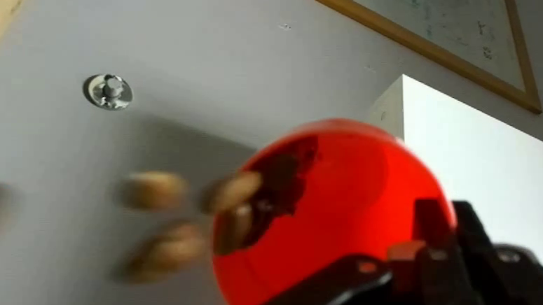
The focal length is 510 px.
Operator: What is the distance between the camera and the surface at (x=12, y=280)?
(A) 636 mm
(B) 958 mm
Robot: (A)
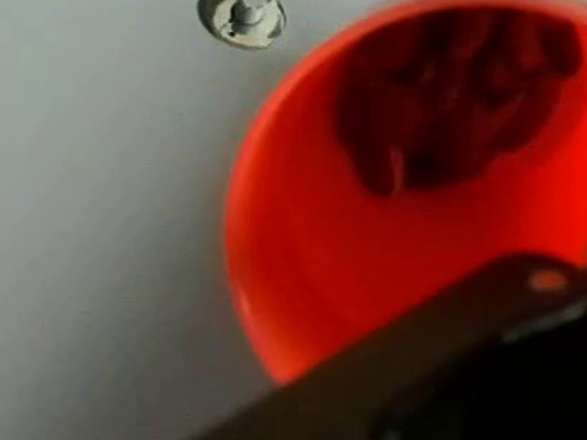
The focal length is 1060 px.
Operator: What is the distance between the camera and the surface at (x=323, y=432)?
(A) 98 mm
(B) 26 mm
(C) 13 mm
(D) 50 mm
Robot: (A)
